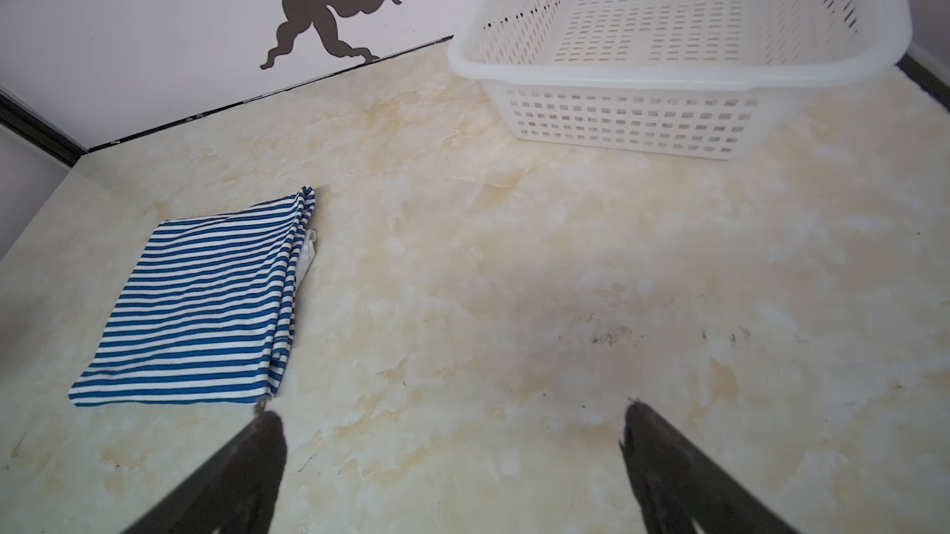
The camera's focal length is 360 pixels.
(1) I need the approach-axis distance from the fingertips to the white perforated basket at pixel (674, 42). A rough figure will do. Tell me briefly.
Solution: Estimated 34 cm.
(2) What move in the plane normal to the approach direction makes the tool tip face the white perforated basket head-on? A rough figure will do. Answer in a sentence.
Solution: It needs 23 cm to the right and 8 cm up.
